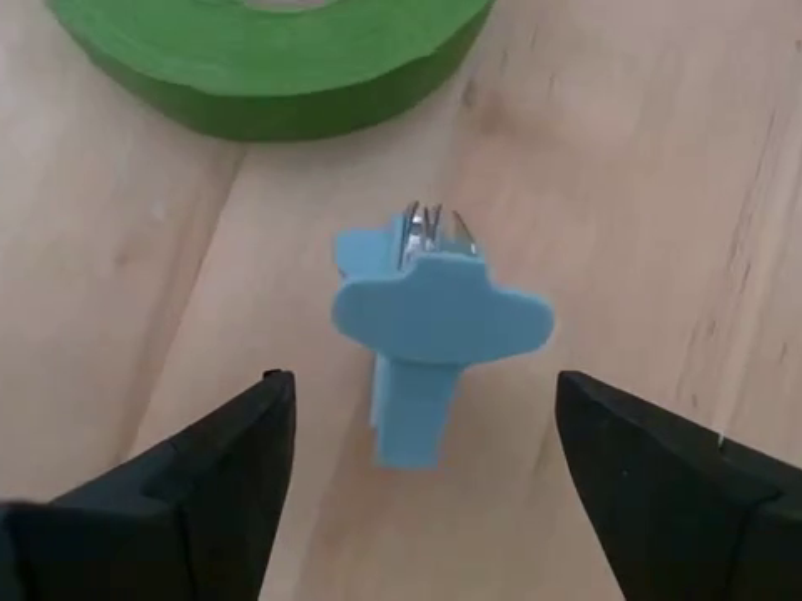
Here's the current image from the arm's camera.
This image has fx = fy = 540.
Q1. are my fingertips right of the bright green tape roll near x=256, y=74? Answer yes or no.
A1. Yes.

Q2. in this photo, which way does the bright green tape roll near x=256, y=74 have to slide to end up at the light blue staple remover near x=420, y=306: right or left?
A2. right

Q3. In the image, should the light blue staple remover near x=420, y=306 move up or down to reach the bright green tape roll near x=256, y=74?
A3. up

